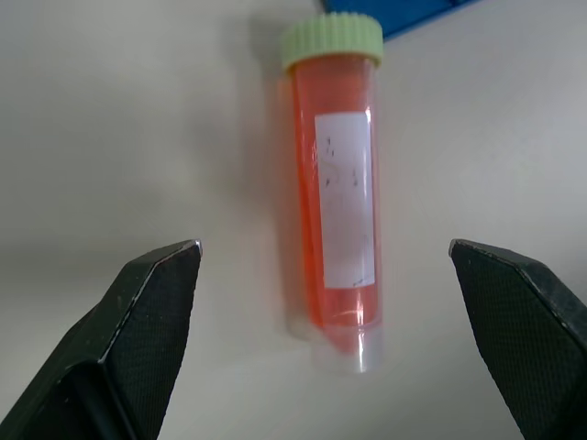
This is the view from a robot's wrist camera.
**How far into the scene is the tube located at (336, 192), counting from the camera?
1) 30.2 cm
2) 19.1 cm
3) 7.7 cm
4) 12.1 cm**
4)

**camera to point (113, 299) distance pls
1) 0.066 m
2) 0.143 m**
1)

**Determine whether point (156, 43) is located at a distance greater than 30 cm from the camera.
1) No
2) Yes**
1)

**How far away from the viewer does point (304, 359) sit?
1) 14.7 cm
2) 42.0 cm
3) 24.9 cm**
1)

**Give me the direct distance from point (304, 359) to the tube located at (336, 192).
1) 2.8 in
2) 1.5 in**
1)

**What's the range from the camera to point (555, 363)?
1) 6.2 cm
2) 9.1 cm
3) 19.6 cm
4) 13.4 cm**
1)

